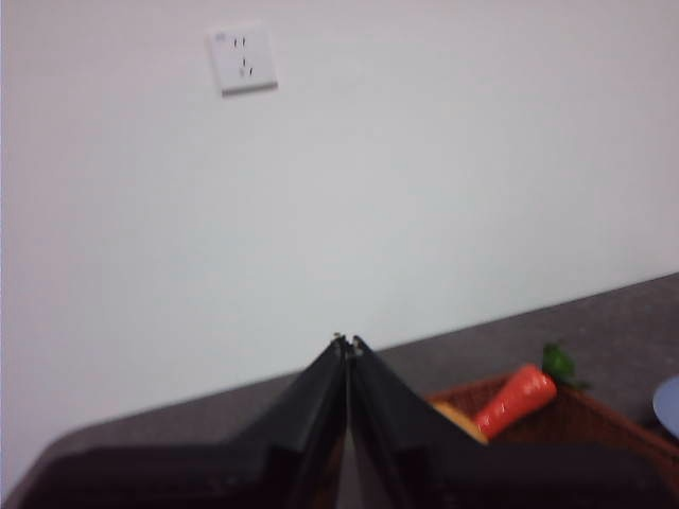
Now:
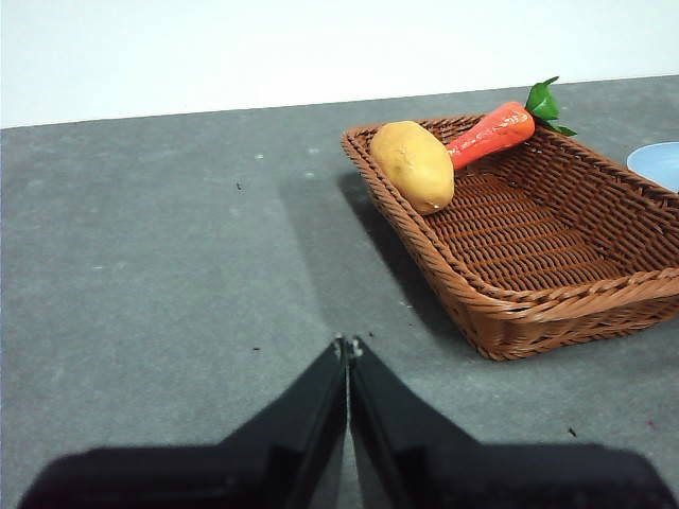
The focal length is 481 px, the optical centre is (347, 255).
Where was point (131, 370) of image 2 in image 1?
out of view
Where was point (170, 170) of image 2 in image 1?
hidden
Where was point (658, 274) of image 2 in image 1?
out of view
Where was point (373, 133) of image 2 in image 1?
hidden
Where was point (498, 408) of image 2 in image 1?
out of view
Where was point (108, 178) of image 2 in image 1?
hidden
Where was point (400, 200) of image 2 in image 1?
hidden
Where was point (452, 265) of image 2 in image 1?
out of view
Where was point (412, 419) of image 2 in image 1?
on the gripper
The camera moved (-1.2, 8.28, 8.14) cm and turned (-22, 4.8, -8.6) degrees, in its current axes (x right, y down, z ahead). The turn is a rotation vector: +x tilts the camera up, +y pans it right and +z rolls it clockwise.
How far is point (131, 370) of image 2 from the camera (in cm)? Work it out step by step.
Same point in image 1: out of view, so can't triangulate
Depth ≈ 28.3 cm
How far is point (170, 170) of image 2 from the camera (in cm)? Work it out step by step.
Same point in image 1: hidden, so can't triangulate
Depth ≈ 52.4 cm
